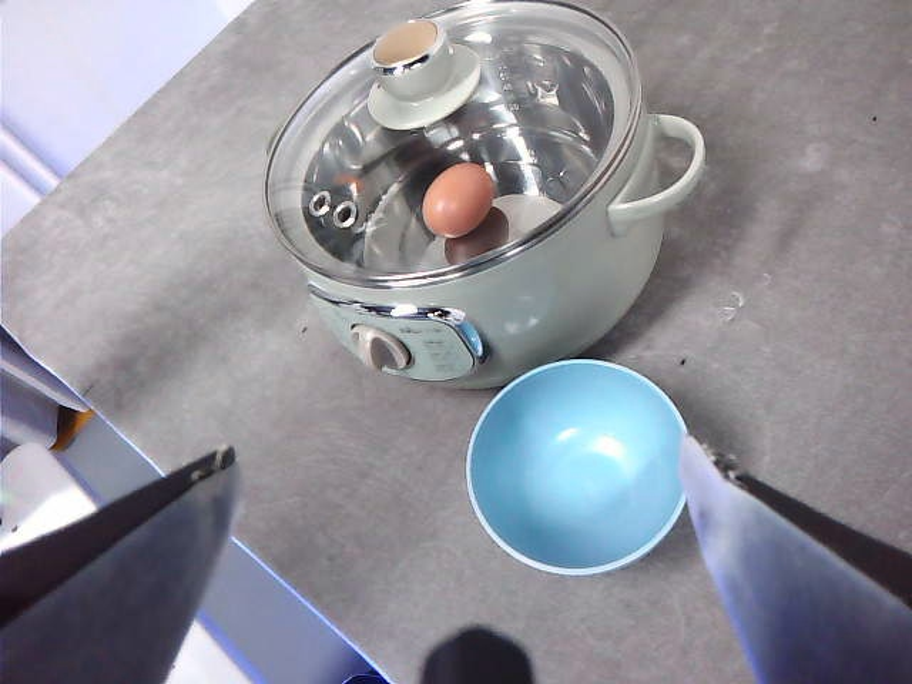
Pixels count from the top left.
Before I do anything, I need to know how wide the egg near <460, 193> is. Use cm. 5.3 cm.
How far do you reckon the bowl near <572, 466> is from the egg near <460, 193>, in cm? 19.2 cm.
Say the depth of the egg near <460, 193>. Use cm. 42.9 cm.
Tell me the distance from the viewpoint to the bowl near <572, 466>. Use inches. 15.4 in.
